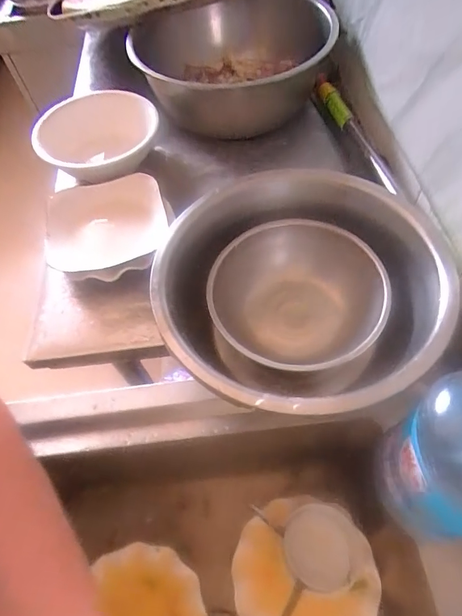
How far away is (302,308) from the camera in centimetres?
56.5

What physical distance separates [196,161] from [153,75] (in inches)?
6.20

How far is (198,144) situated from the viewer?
30.51 inches

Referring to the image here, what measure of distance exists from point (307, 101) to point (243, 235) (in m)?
0.435

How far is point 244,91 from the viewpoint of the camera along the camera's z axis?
735 millimetres

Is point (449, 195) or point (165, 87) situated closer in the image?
point (449, 195)

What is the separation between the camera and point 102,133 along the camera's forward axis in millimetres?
802

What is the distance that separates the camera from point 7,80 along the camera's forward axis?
5.962ft

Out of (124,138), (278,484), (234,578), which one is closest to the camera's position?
(234,578)

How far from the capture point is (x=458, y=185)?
495 millimetres

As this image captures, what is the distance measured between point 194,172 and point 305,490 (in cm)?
60.2

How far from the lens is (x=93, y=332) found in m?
0.581

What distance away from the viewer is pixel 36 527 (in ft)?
0.920

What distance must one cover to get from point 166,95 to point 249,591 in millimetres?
833

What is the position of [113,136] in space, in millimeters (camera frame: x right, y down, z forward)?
(-233, -340, 785)

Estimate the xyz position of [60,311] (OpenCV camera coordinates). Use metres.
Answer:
(-0.256, 0.005, 0.594)

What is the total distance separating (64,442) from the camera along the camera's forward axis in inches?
19.68

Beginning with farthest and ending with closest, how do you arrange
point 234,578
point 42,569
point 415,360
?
point 234,578, point 415,360, point 42,569

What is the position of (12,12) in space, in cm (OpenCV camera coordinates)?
(-61.5, -83.5, 111.4)

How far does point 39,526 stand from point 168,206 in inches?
19.22

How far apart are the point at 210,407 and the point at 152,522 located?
0.309 m

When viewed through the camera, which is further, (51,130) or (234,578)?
(51,130)

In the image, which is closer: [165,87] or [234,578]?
[234,578]
